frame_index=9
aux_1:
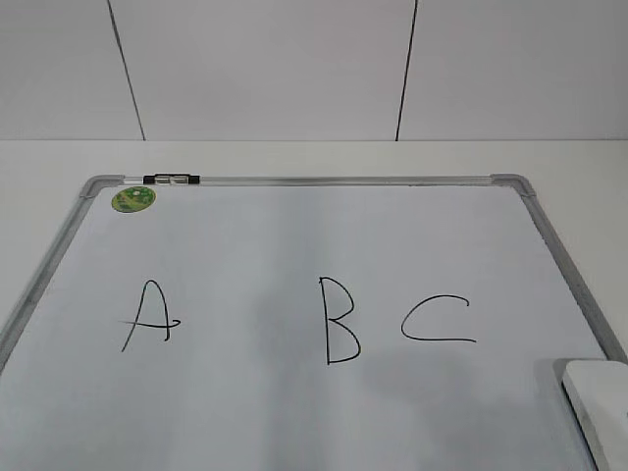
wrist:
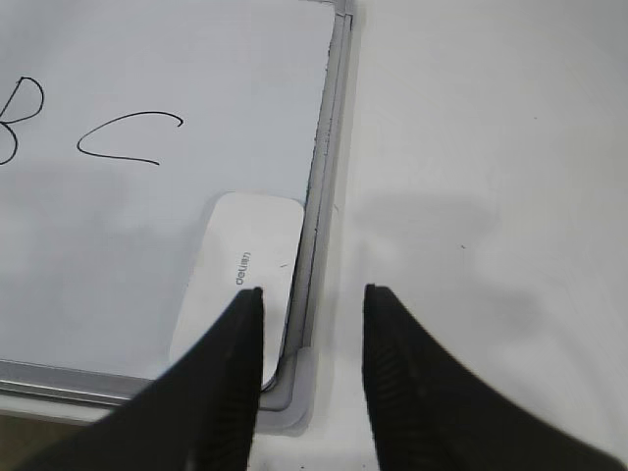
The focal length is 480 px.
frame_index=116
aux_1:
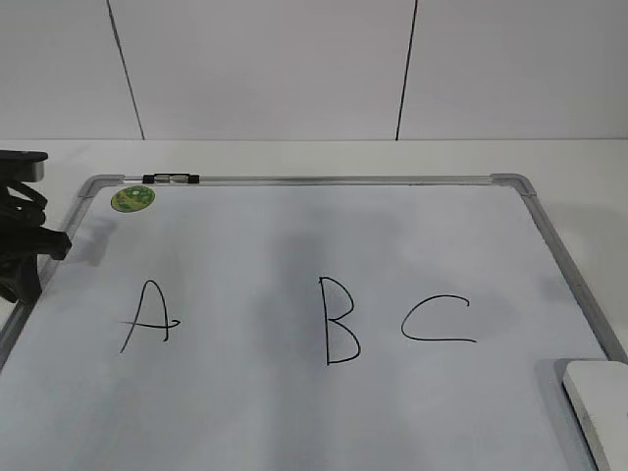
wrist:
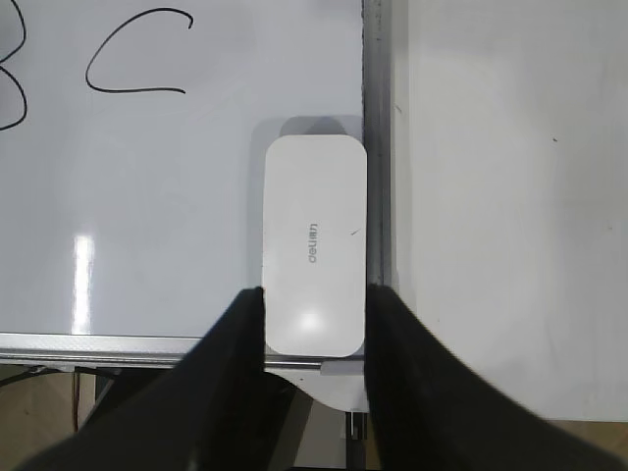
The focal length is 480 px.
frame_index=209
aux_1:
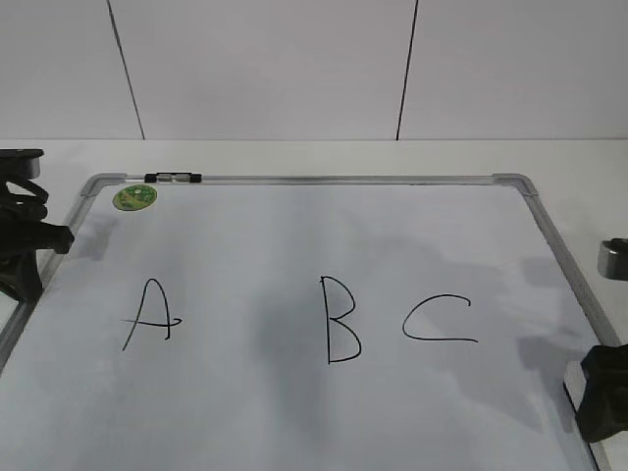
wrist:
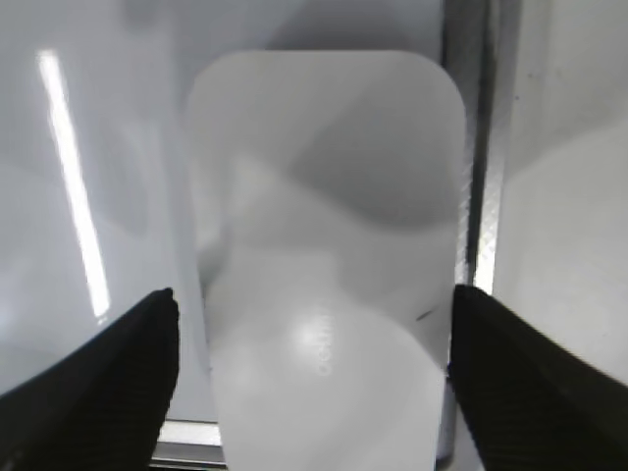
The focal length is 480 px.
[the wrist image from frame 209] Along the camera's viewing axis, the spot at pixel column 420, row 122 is one hundred eight millimetres out.
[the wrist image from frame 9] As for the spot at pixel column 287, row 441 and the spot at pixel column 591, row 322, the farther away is the spot at pixel column 591, row 322.
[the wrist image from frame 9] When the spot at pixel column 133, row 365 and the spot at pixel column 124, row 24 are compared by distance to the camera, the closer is the spot at pixel column 133, row 365.
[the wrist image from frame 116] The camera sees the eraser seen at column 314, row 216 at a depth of two hundred eighty-four millimetres.
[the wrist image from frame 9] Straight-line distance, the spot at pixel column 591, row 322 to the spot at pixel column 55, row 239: three hundred seventy-nine millimetres.
